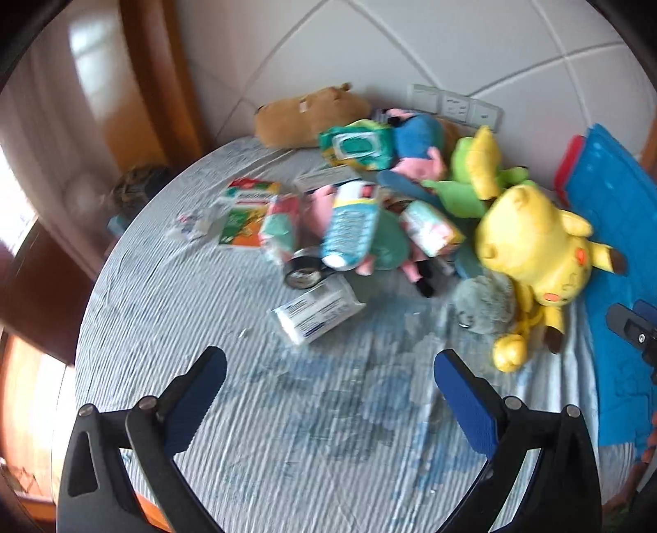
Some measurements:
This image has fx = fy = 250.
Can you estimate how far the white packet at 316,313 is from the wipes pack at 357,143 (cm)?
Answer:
36.4
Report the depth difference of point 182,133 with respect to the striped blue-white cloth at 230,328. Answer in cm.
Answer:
24.5
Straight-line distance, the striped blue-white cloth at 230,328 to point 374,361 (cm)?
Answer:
20.4
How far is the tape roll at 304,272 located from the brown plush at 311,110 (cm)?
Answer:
38.3
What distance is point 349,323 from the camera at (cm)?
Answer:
33.8
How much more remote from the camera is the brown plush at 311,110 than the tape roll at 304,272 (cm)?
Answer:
12.7
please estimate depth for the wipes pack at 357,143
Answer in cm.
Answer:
46.9
